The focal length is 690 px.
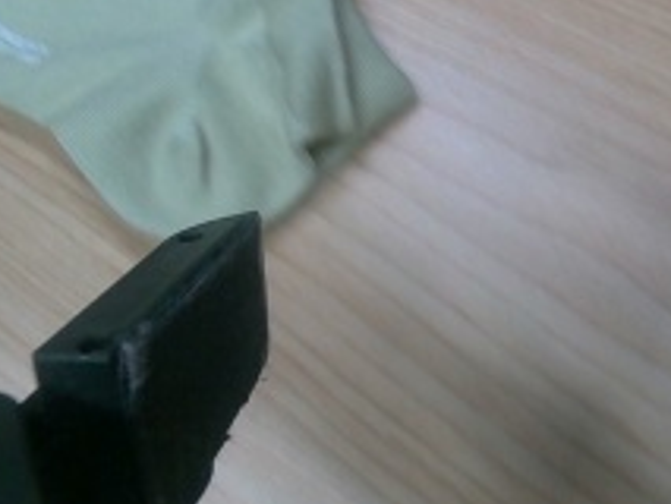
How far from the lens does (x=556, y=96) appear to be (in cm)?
16.4

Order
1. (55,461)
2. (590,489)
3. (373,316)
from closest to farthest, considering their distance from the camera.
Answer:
1. (55,461)
2. (590,489)
3. (373,316)

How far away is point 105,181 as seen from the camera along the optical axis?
0.167 metres

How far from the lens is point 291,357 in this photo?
15.7 centimetres

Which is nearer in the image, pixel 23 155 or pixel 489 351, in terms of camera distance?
pixel 489 351

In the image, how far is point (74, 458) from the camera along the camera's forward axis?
7.1cm

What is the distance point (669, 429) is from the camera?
0.434 feet

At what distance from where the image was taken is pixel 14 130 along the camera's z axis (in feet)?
0.649

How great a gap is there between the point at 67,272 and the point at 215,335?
105 millimetres

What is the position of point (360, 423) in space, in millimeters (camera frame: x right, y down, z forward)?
(6, 36, 148)

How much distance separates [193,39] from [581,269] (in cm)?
11.4

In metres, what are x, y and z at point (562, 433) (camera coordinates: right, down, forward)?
(0.047, 0.038, 0.137)

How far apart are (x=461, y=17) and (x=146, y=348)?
0.459 feet

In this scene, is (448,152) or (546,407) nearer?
(546,407)

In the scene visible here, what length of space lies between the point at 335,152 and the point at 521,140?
0.046 meters

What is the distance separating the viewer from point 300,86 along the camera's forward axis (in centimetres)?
16.2

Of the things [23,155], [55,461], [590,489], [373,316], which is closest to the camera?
[55,461]

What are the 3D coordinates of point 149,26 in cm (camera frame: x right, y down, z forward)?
(-4.8, -6.0, 19.1)

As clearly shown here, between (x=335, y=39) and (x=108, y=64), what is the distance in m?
0.060

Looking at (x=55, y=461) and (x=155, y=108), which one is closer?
(x=55, y=461)

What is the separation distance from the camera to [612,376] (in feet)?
0.455

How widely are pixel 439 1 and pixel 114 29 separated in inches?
3.42

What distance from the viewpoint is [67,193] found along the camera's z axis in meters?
0.187
